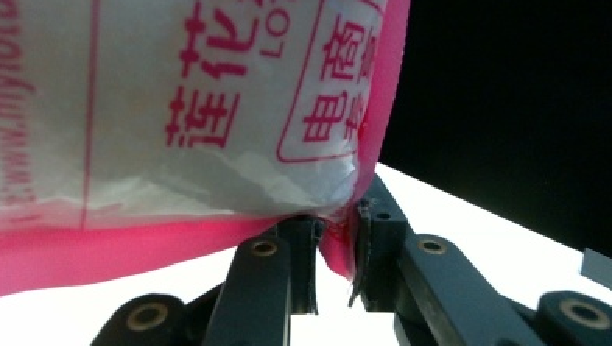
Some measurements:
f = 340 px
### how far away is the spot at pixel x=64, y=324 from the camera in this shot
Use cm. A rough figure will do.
Its depth is about 15 centimetres.

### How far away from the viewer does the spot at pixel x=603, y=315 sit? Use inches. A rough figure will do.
The camera is 2 inches from the spot at pixel x=603, y=315.

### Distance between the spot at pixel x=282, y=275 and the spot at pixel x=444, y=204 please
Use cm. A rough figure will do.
Close to 25 centimetres.

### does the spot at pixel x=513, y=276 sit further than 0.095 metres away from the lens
Yes

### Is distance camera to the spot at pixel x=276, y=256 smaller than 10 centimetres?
Yes

